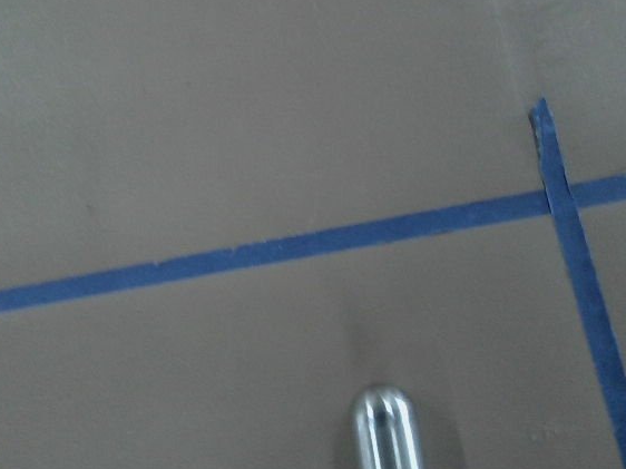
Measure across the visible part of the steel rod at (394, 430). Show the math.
True size ≈ 2.3 cm
Endpoints: (355, 436), (416, 428)
Size in pixels = √((416 − 355)² + (436 − 428)²) = 62 px
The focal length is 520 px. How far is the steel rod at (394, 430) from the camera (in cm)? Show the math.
Distance from the camera = focal length × true size / size in pixels = 520 × 2.3 / 62 = 19.3 cm
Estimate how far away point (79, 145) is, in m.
0.240
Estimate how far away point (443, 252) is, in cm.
20.5
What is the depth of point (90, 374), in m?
0.217
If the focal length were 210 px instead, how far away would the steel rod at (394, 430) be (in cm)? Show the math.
Distance from the camera = focal length × true size / size in pixels = 210 × 2.3 / 62 = 7.8 cm
